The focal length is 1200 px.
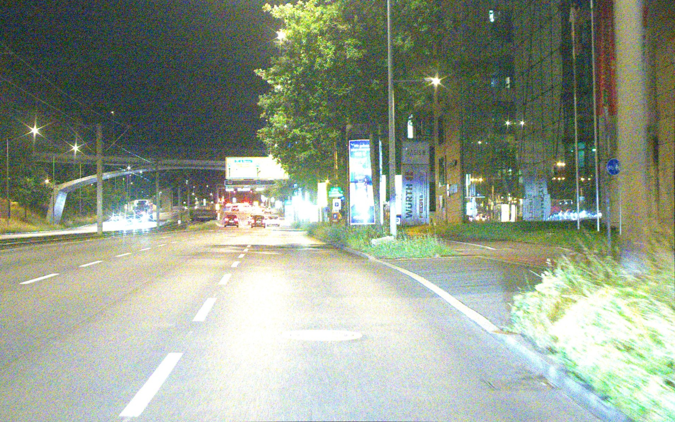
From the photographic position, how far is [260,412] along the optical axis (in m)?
8.31

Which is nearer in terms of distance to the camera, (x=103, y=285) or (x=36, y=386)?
(x=36, y=386)

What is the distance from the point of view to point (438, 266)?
966 inches

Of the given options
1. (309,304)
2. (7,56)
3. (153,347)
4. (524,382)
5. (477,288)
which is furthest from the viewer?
(7,56)

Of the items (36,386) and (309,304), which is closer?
(36,386)

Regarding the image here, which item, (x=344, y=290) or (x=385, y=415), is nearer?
(x=385, y=415)

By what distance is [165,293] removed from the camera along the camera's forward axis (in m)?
17.9

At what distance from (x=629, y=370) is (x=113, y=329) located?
22.7 feet

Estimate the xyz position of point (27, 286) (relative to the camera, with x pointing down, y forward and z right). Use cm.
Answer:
(124, 1899, -485)

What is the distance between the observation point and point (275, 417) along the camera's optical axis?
818 centimetres

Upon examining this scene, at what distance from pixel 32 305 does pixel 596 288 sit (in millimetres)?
7742

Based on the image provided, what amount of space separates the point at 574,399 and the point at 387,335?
4172mm

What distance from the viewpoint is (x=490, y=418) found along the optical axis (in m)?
8.18

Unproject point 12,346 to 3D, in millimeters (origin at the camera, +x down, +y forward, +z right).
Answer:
(1326, 11488, -3081)

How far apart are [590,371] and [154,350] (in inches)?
182

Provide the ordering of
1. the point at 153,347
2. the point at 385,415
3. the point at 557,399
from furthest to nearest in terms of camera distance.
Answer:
the point at 153,347 → the point at 557,399 → the point at 385,415

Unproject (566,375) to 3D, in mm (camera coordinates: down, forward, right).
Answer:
(1320, 9519, 1828)

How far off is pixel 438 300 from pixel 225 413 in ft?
28.7

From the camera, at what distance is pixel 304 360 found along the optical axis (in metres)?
10.9

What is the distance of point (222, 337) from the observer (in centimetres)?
1238

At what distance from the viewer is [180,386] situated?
30.6ft

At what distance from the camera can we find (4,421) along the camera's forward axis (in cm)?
789

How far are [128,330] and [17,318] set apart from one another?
2.06m
